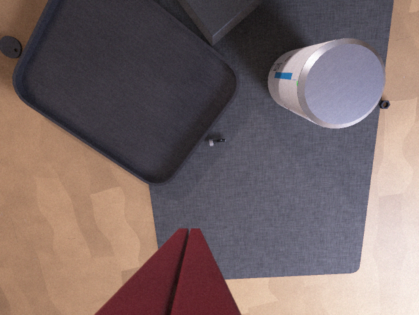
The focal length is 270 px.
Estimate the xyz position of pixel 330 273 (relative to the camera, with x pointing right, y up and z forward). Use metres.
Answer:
(0.181, -0.173, 0.402)

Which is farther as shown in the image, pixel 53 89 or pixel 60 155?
pixel 60 155

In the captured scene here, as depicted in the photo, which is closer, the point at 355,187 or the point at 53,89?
the point at 53,89

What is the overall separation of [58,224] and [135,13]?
29.6 centimetres

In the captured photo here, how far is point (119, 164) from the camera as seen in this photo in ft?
1.10

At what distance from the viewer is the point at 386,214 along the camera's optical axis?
0.37 meters

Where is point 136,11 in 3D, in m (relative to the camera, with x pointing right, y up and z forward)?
(-0.079, 0.159, 0.293)

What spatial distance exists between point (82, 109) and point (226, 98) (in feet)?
0.57

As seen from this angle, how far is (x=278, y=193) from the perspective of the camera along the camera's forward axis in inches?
14.24

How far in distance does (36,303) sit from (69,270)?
89mm

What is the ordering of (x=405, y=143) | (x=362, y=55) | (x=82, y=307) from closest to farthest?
(x=362, y=55), (x=405, y=143), (x=82, y=307)

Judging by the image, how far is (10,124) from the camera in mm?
336

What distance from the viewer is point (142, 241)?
387 millimetres

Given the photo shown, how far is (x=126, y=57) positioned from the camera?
0.31 metres

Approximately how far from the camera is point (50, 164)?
35.2cm

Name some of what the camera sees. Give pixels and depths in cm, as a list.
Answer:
- can (329,82): 20.0 cm
- bolt (215,142): 33.4 cm
- key (10,46): 30.5 cm
- tray (126,82): 31.6 cm
- nut (386,106): 32.3 cm

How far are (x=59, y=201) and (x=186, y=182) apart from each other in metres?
0.18

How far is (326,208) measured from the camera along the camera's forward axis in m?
0.37
